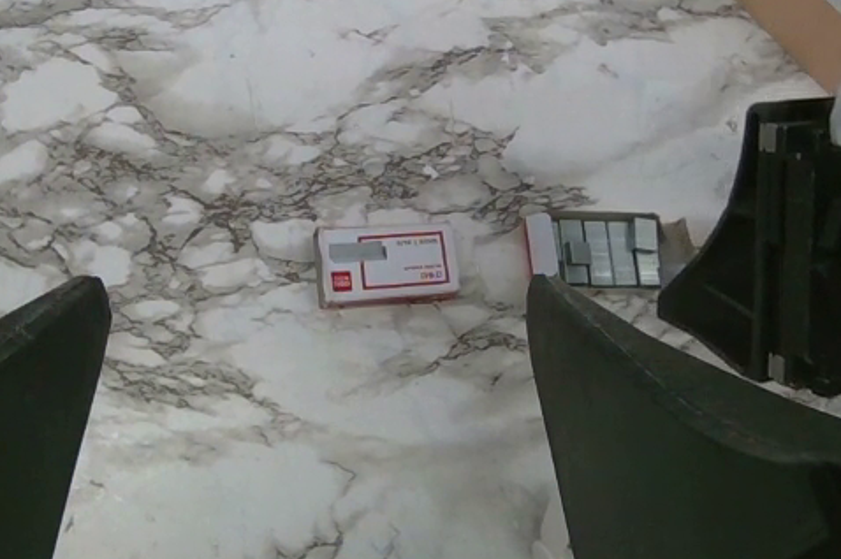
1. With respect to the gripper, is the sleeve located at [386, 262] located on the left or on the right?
I'd say right.
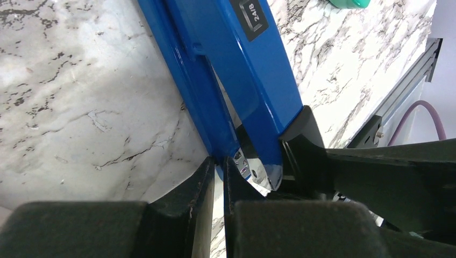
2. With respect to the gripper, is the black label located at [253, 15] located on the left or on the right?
I'd say right.
